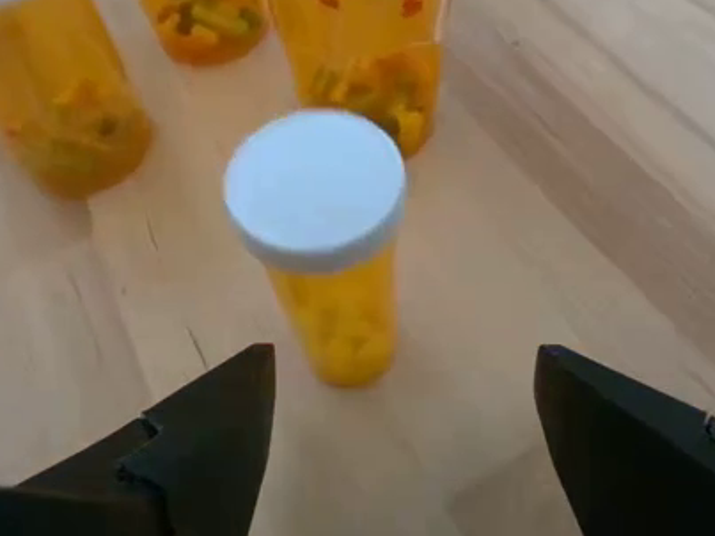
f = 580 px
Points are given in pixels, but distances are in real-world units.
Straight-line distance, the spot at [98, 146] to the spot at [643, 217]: 14.5 centimeters.
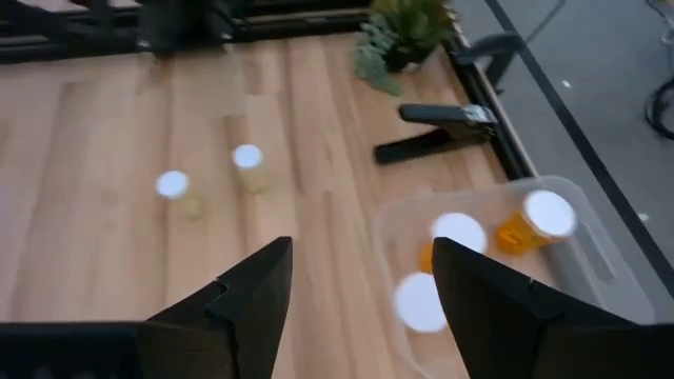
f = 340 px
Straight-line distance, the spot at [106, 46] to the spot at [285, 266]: 52.1 centimeters.
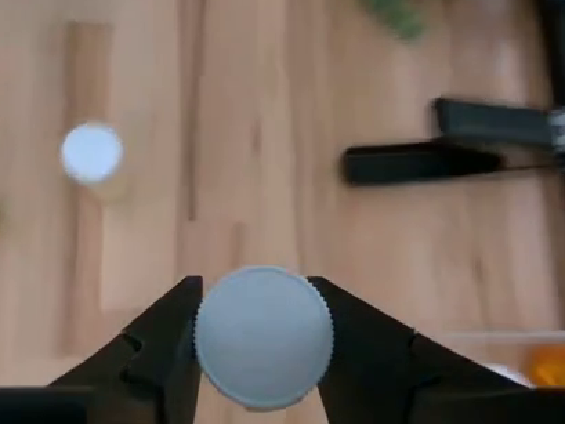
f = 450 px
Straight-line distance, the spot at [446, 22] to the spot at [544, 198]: 13.5 centimeters.
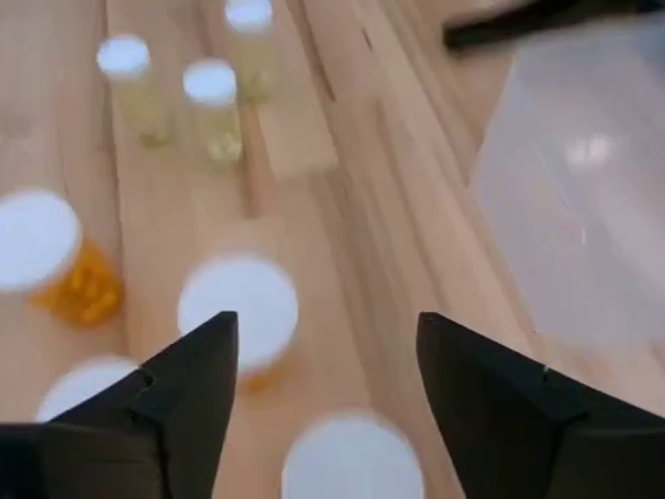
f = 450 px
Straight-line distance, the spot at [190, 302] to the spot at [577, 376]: 18.9 centimeters.
